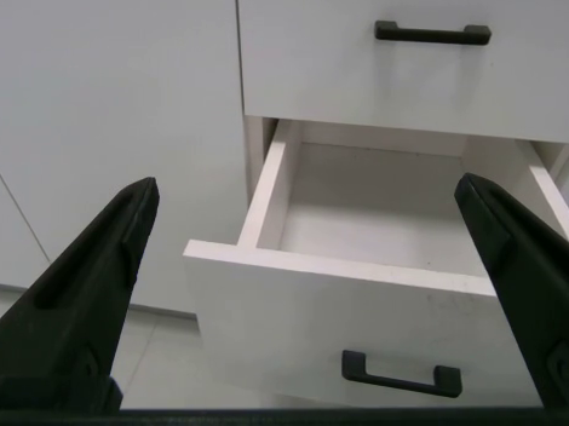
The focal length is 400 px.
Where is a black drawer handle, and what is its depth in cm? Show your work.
Location: (475, 34)
Edges: (374, 30), (490, 36)
Span in the image = √((490 - 374)² + (36 - 30)²) = 116 px
True span ≈ 10.2 cm
Distance = focal length × true span / span in the image = 400 × 10.2 / 116 = 35.2 cm
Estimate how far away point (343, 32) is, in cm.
38.3
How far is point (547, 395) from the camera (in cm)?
8.9
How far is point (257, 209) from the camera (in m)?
0.40
